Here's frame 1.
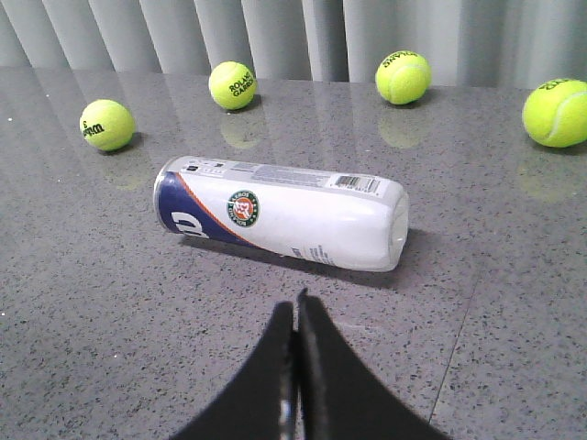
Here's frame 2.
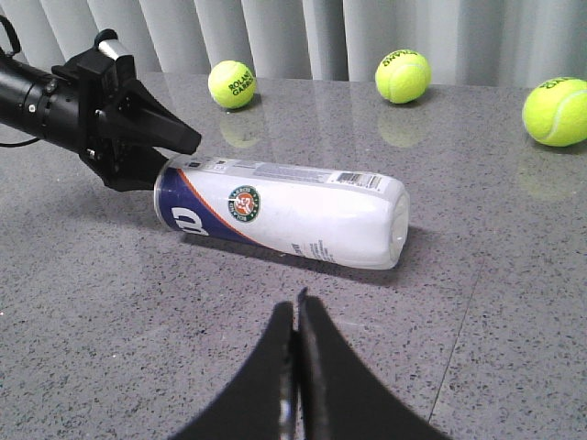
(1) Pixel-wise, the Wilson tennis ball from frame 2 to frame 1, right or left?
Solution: left
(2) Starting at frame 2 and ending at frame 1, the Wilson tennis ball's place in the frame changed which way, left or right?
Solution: left
